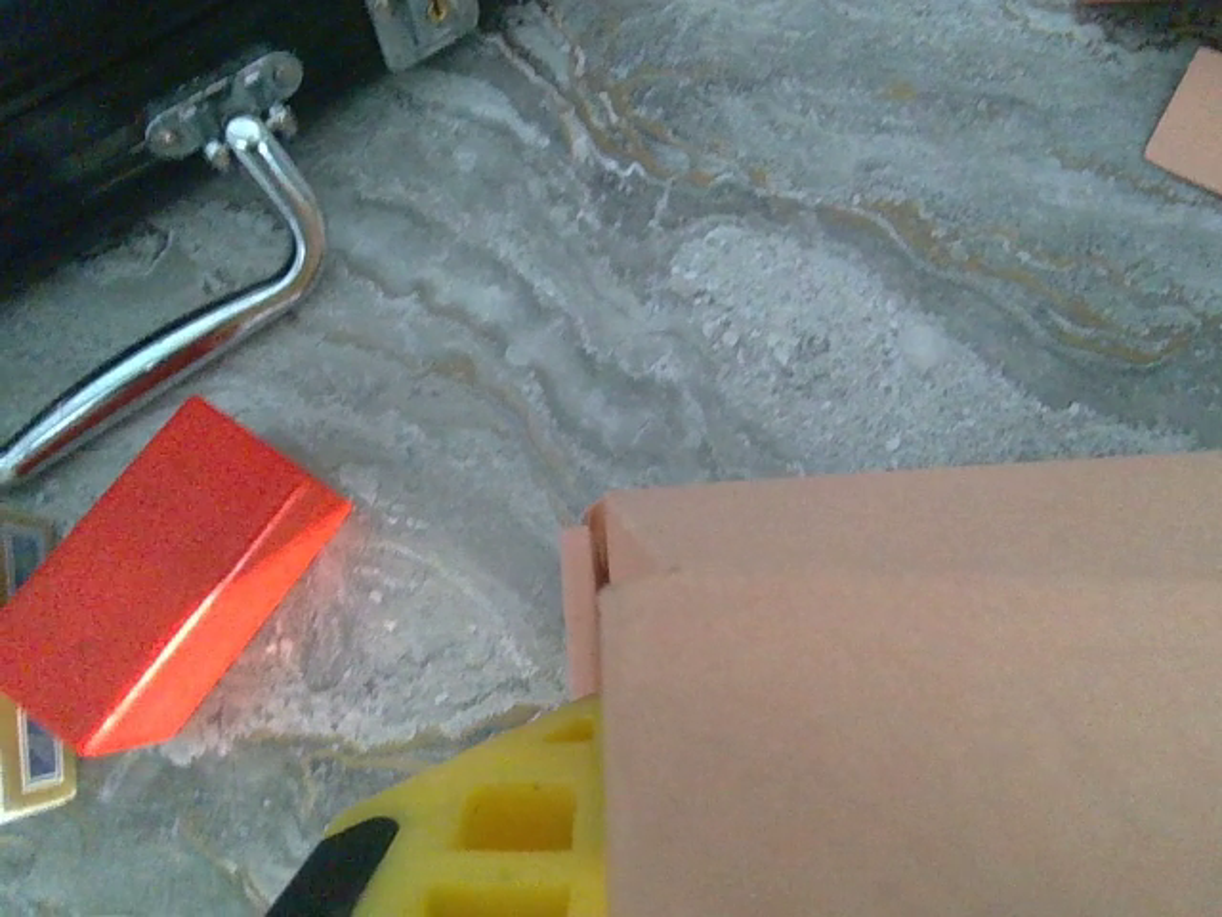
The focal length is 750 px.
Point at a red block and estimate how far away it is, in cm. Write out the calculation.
Location: (163, 575)
Endpoints: (80, 521), (243, 651)
Size in pixels = sqrt((243 - 80)^2 + (651 - 521)^2) = 208 px
Physical size ≈ 4.0 cm
Distance from the camera = focal length * physical size / size in pixels = 750 * 4.0 / 208 = 14.4 cm
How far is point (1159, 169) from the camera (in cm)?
20.0
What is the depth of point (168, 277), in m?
0.177
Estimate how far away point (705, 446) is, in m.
0.175
